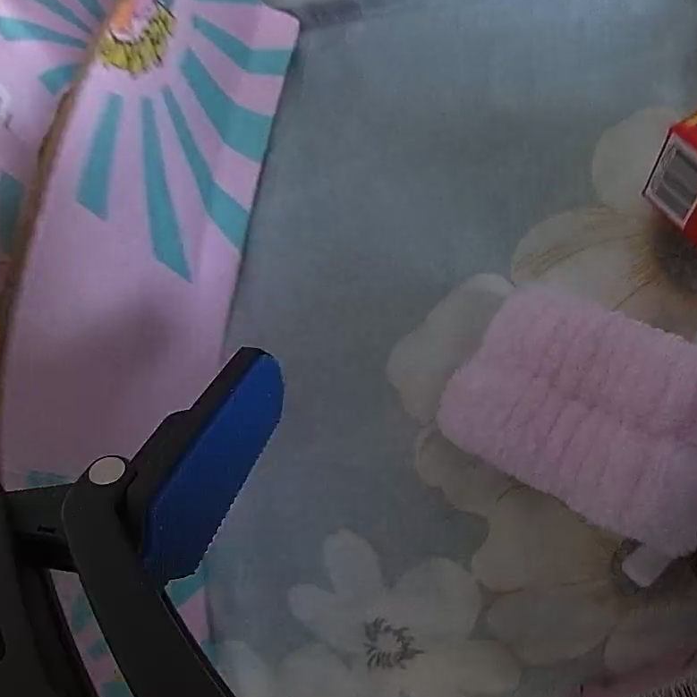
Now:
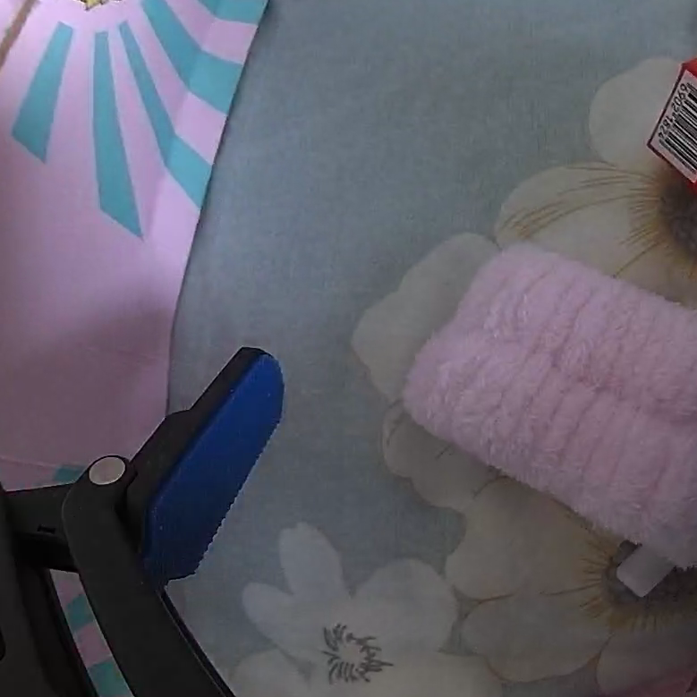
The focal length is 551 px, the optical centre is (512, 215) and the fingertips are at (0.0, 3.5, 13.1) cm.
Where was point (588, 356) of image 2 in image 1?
[579, 378]
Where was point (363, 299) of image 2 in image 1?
[394, 333]
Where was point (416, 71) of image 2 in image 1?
[433, 122]
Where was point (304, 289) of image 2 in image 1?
[340, 325]
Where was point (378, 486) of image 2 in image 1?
[410, 495]
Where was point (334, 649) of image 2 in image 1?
[373, 640]
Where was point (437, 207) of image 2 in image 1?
[456, 249]
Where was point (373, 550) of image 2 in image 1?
[407, 551]
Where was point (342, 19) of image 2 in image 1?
[363, 72]
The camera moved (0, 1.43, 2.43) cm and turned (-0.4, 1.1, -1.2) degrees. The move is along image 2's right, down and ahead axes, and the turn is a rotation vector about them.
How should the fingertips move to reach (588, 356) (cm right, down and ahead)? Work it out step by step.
In image 1: (579, 378)
Lens distortion: too large to triangulate
Depth by eye ≈ 12.9 cm
Right of the camera = (x − centre x) × depth / focal length = (588 − 512) × 12.9 / 551 = 1.8 cm
Down from the camera = (y − centre y) × depth / focal length = (356 − 215) × 12.9 / 551 = 3.3 cm
Offset = (right, down, depth) − fingertips = (1.8, 3.3, 12.9) − (0.0, 3.5, 13.1) = (1.8, -0.2, -0.2) cm
Between the fingers? yes
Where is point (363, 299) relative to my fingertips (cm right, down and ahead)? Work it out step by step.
In image 1: (394, 333)
Lens distortion: small
Corrected for the turn = (394, 333) rotated by (0.4, -1.1, 1.2) degrees = (381, 327)
Disparity in y = 327 − 299 = 28 px
Pixels from centre = 327 − 215 = 112 px
Depth = (focal length × move down − pixels from centre × move ahead) / disparity = (551 × 1.43 − 112 × 2.43) / 28 = (787.93 − 272.16) / 28 = 515.77 / 28 = 18.4 cm
Right of the camera ≈ -5.2 cm
Down from the camera ≈ 2.9 cm
Offset = (right, down, depth) − fingertips = (-5.2, 2.9, 18.4) − (0.0, 3.5, 13.1) = (-5.2, -0.6, 5.3) cm
Between the fingers? no
